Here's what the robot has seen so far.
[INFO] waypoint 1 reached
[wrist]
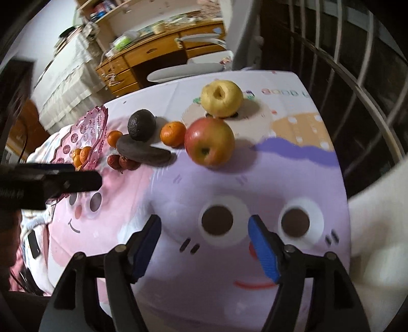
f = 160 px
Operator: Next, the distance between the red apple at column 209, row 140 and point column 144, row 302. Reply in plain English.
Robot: Just about 9.5 in.
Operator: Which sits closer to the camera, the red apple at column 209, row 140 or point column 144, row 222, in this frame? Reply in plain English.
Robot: The red apple at column 209, row 140, by the look of it.
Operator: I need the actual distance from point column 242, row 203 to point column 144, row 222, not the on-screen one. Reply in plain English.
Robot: About 5.5 in, straight-line.
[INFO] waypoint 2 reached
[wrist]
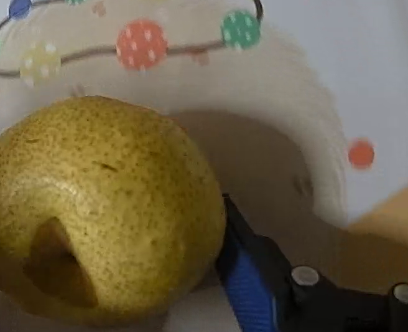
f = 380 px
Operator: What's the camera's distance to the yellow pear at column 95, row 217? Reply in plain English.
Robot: That's 3.2 in.
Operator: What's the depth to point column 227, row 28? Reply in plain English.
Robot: The depth is 5.4 in.
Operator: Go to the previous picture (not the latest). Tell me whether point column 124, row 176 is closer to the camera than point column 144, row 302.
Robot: Nope
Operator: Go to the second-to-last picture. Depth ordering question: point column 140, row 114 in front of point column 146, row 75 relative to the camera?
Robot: Yep
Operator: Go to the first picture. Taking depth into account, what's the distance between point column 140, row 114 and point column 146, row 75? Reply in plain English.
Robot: About 51.2 in, straight-line.
